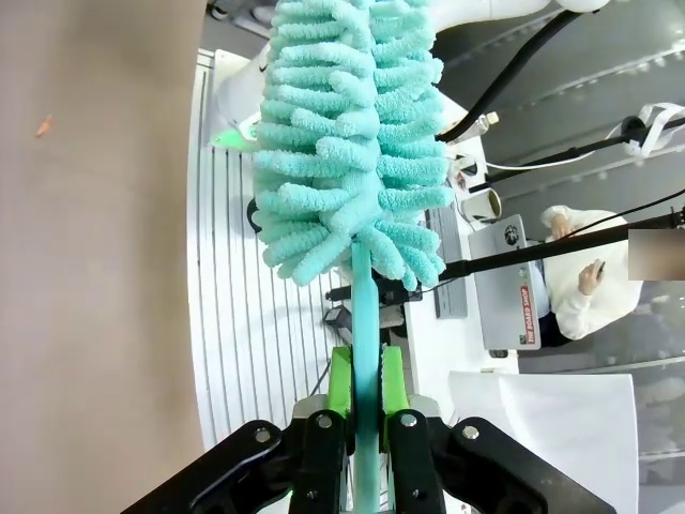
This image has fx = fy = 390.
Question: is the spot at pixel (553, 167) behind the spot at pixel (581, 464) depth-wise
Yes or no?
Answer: yes

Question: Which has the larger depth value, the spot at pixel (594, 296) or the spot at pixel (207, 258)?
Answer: the spot at pixel (594, 296)

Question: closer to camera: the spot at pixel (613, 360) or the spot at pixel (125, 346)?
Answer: the spot at pixel (125, 346)

